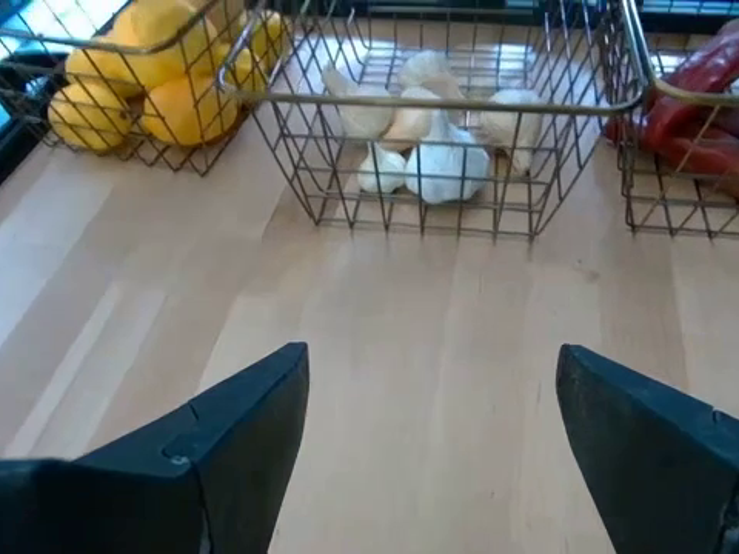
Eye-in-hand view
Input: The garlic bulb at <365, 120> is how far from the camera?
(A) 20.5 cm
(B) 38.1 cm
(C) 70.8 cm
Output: (B) 38.1 cm
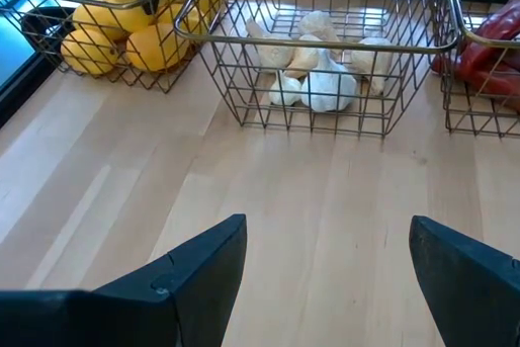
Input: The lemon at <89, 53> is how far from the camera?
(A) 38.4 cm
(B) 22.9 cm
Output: (A) 38.4 cm
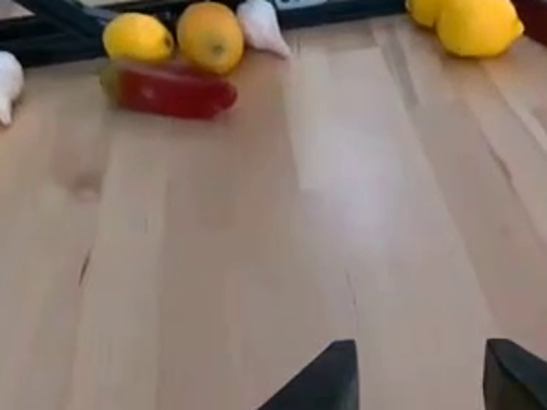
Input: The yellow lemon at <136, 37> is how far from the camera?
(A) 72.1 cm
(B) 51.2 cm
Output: (B) 51.2 cm
